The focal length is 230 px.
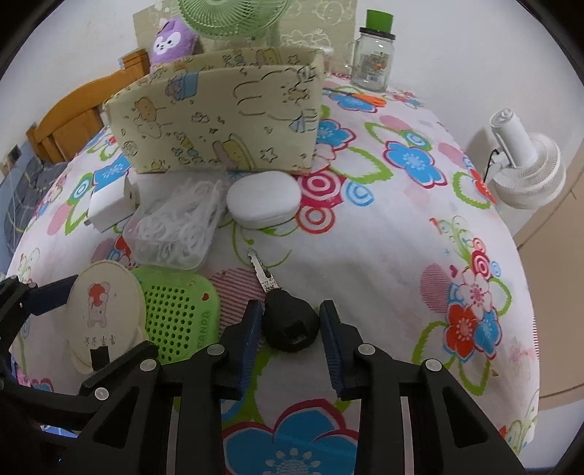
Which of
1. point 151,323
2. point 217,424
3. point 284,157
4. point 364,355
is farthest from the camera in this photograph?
point 284,157

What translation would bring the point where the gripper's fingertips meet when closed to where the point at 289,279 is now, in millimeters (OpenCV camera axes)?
(-2, -18, 14)

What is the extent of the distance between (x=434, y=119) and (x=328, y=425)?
47.7 centimetres

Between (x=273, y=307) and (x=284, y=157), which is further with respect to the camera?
(x=284, y=157)

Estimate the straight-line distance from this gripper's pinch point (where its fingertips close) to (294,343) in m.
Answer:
0.022

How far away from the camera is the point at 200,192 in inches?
6.32

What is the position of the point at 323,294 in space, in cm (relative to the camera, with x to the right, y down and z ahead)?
(2.1, 2.8, 13.8)

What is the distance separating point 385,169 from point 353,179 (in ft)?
0.147

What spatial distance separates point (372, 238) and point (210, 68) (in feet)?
0.964

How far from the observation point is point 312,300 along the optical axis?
0.136 metres

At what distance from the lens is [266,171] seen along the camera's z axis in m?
0.172

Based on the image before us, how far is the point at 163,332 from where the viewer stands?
114 millimetres

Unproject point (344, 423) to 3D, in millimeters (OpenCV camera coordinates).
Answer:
(30, 96, 95)

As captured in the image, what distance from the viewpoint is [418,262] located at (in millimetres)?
149

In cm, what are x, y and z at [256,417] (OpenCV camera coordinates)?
(-1.9, 9.2, 9.8)

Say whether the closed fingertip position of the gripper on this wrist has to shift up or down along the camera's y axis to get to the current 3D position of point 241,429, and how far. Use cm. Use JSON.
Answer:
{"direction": "down", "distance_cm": 6.3}

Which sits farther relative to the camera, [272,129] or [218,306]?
[272,129]

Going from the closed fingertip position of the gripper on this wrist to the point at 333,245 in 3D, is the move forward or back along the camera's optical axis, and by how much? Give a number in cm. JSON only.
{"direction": "forward", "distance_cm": 2.7}

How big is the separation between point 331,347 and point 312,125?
0.146m

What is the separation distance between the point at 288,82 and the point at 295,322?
14.8 centimetres

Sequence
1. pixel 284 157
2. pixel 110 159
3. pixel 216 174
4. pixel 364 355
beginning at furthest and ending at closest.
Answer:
pixel 110 159 > pixel 216 174 > pixel 284 157 > pixel 364 355

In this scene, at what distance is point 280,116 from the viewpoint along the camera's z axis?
0.142 metres

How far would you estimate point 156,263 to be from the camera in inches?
5.16

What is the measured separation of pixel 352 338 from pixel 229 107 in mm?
165

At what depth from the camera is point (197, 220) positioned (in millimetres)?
143

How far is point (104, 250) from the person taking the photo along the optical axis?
15.4 cm
